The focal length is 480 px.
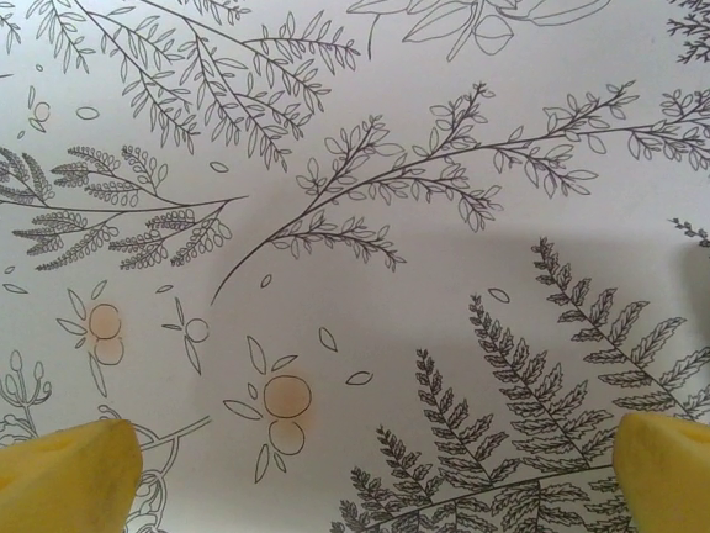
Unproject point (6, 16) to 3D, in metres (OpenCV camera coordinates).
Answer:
(-0.109, -0.078, 0.152)

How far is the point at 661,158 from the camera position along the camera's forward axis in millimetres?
104

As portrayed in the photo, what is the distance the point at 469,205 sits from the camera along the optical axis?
0.113m

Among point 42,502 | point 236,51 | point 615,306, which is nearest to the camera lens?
point 42,502

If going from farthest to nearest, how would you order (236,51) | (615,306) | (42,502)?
(236,51)
(615,306)
(42,502)

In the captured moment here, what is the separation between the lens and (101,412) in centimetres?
13.5

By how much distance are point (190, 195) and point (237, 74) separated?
0.035 metres

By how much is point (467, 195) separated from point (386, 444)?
0.063 metres

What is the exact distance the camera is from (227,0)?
13.3 centimetres

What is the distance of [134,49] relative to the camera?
0.457ft

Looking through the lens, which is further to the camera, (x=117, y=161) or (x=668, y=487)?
(x=117, y=161)

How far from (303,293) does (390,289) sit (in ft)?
0.073

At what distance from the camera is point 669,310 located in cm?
10.2

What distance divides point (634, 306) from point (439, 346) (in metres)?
0.044

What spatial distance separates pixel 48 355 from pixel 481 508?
0.413 ft

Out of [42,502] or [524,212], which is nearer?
[42,502]

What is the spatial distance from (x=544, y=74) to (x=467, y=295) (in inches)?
2.16

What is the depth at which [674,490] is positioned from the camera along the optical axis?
0.235 ft

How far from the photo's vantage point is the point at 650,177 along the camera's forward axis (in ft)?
0.341

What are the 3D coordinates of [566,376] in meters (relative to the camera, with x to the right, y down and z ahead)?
(0.047, 0.025, 0.106)

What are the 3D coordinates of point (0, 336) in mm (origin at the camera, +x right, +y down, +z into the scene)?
(-107, 21, 146)

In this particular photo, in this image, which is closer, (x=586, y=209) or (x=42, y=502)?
(x=42, y=502)

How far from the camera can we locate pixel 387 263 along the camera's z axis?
11.8 centimetres
